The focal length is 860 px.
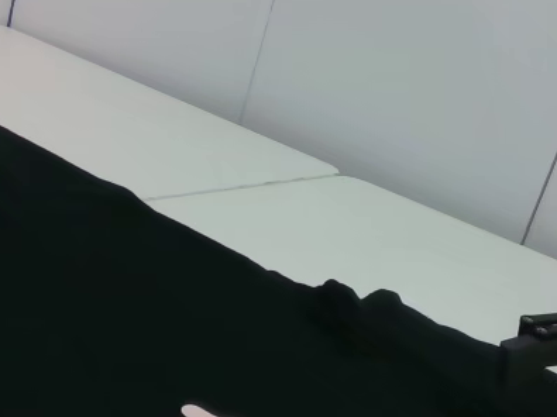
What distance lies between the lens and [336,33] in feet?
3.10

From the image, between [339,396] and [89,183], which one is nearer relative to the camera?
[339,396]

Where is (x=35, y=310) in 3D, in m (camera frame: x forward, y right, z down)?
(0.425, -0.119, 0.050)

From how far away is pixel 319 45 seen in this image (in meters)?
0.96

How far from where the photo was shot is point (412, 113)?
91.0 centimetres

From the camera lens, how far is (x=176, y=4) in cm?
104.4

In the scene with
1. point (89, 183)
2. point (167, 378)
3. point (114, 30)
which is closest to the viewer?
point (167, 378)

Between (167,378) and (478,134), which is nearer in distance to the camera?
(167,378)

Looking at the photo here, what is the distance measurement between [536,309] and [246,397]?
0.34 metres

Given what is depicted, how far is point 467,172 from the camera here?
88.7 cm

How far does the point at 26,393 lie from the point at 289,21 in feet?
2.26

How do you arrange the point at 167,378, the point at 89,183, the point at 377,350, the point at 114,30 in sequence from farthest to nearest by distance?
the point at 114,30 → the point at 89,183 → the point at 377,350 → the point at 167,378

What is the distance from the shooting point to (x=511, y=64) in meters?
0.85

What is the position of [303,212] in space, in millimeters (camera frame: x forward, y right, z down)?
(747, 22, 3)

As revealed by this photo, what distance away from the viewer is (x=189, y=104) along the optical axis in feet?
3.44

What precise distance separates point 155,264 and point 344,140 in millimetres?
468

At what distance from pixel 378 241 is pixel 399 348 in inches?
9.59

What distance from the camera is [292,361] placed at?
0.45 m

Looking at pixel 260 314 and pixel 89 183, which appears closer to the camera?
pixel 260 314

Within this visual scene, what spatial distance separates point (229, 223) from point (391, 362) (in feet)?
0.73

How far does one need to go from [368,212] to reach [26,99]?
0.35m

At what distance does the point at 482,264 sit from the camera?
2.462 ft

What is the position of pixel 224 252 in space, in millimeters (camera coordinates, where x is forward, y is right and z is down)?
(571, -36, 30)
